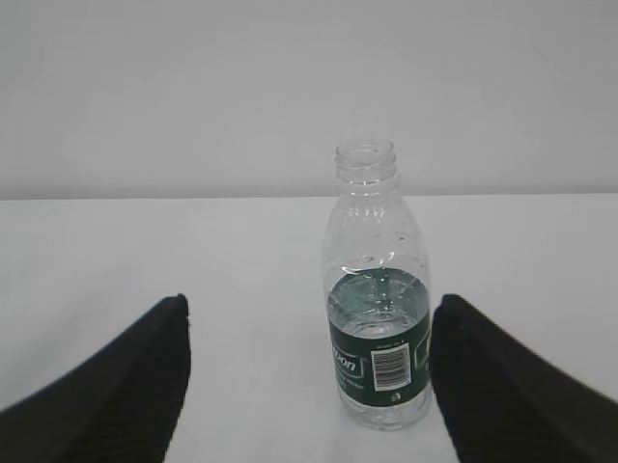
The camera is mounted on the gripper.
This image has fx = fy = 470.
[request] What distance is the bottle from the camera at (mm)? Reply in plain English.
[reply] Around 239 millimetres.
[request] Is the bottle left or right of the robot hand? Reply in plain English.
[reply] Right, no doubt.
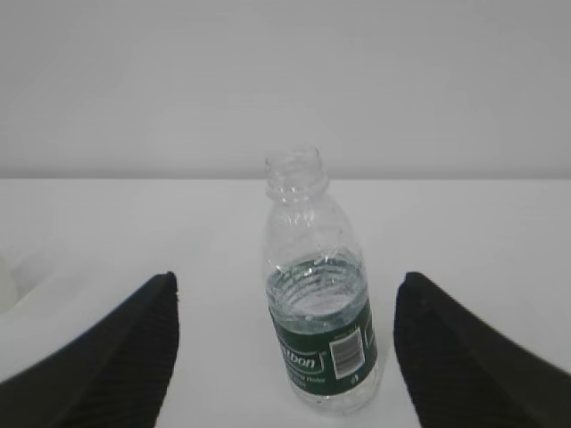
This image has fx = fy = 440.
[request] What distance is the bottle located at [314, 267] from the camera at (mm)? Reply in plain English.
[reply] Around 249 millimetres.
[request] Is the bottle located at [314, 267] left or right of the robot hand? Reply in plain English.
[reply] Right, no doubt.
